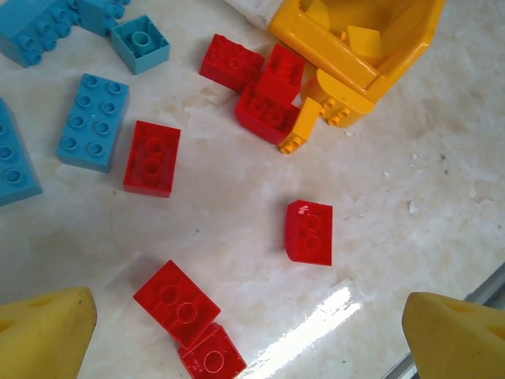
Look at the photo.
**Suppose this photo were printed on window glass so it reads correctly from indoors. Seen from outdoors, is the single red brick at [309, 230] to the right or left of the light blue legos? Return JSON.**
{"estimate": "left"}

**From the camera's view, which way would the single red brick at [309, 230] have to be slid to move it away from the gripper, left or right? Return JSON.**
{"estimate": "right"}

**A graduated filter darkens the photo progressively toward its top edge. Which of the light blue legos or the single red brick at [309, 230] gets darkened more? Return JSON.**
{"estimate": "the light blue legos"}

**If you read the image row by row starting at the bottom edge, which of the light blue legos or the single red brick at [309, 230] comes up first? Return JSON.**
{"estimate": "the single red brick"}

